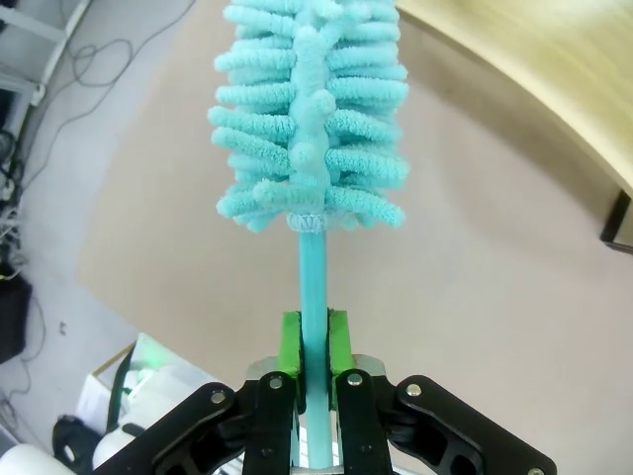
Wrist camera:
Operator: Estimate the camera's range to the surface at (131, 456). I need it in millimetres. No need to be exact. Return JSON.
Robot: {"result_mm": 67}
Operator: Looking at this photo, is the surface at (550, 23) farther from the camera than the surface at (149, 381)? Return JSON.
Robot: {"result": false}
Operator: Which object has the greater depth, the surface at (107, 67) or the surface at (495, 333)? Return JSON.
Robot: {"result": "surface at (107, 67)"}
Operator: Distance to the surface at (106, 155) exceeds distance to the surface at (611, 167) by how much (millimetres)? No need to be exact. Return JSON.
Robot: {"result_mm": 1007}
Operator: Please compute the straight-line distance between the surface at (611, 167) and the surface at (131, 456). I need it in millimetres. No need to be exact. Return JSON.
Robot: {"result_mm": 295}
Operator: How distant is the surface at (495, 333) from the surface at (550, 23) (millimetres)? No need to be exact. Return JSON.
Robot: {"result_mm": 331}
